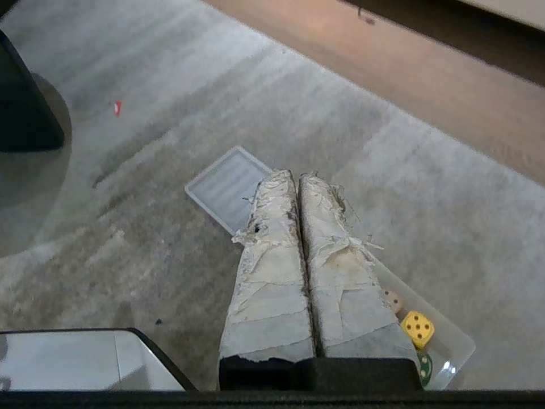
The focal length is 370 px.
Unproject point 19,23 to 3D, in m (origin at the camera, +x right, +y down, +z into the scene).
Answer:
(-0.978, -0.698, 1.369)

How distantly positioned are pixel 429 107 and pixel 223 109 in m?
0.563

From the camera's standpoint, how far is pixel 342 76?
1.071m

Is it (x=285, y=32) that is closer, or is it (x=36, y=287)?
(x=36, y=287)

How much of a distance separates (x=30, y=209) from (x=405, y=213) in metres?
0.910

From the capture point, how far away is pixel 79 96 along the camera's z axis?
3.652 feet

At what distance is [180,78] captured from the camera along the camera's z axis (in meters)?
1.123

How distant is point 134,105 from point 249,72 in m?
0.358

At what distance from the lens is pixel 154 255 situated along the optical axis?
31.79 inches

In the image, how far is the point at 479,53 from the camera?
1.086 m

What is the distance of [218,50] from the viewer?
1.183m

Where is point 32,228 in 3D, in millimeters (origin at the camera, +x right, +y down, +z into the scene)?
(-589, 59, 871)

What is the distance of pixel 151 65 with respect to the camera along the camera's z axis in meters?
1.172

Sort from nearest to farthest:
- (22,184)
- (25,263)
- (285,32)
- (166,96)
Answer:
(25,263), (22,184), (166,96), (285,32)

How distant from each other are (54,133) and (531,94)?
1278 mm

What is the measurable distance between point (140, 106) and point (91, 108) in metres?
0.157

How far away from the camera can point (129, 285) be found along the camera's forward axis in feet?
2.541

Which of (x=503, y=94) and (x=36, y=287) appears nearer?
(x=36, y=287)

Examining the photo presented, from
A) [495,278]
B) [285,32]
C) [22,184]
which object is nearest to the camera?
[495,278]

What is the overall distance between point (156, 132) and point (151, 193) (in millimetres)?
209

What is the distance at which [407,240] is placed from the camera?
2.572 ft

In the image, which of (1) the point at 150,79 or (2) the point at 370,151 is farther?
(1) the point at 150,79

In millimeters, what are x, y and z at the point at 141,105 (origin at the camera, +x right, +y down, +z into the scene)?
(-392, -292, 1069)
